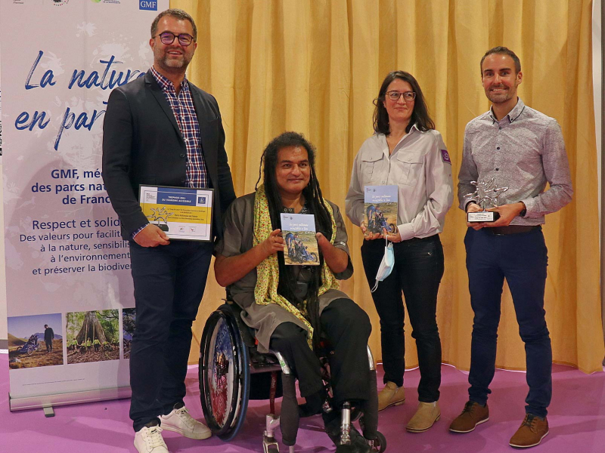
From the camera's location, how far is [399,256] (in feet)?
9.18

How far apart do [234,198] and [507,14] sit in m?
2.13

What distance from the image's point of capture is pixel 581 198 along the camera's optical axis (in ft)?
11.6

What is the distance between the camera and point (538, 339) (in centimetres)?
264

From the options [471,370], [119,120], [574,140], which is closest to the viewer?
[119,120]

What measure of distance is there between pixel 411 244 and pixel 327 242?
444mm

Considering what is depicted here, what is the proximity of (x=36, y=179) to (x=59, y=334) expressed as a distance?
0.83 metres

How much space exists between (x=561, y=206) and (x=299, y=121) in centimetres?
167

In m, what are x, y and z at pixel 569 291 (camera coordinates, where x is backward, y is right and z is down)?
(-3.74, 1.72, 0.42)

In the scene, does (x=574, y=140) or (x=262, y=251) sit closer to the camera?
(x=262, y=251)

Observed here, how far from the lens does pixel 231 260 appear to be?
2.60 metres

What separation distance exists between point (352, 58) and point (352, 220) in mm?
1261

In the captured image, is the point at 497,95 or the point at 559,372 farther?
the point at 559,372

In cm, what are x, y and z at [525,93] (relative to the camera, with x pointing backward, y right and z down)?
(-369, 142, -84)

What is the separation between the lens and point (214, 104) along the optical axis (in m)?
2.75

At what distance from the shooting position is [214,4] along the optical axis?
137 inches

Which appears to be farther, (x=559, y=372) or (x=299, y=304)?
(x=559, y=372)

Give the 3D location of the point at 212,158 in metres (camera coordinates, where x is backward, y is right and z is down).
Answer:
(-2.65, -0.41, -0.31)

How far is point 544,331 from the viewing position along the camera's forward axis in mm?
2654

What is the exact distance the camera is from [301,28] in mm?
3609

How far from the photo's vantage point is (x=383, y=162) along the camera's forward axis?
285 cm

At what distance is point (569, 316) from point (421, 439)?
1620 mm

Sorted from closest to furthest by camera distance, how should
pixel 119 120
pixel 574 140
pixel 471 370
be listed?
pixel 119 120 → pixel 471 370 → pixel 574 140
